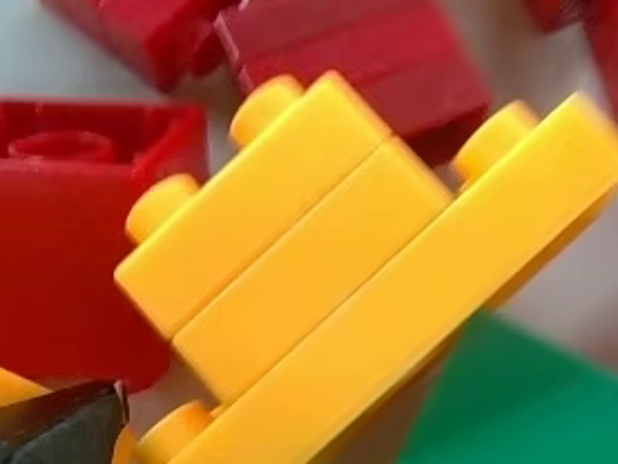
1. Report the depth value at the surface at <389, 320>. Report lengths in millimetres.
about 94 millimetres
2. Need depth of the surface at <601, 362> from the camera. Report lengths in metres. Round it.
about 0.12 metres
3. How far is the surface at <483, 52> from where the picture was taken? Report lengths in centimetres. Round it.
about 14 centimetres
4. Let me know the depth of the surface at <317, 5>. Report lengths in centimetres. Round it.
about 13 centimetres
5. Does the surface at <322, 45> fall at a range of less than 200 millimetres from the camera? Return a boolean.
true
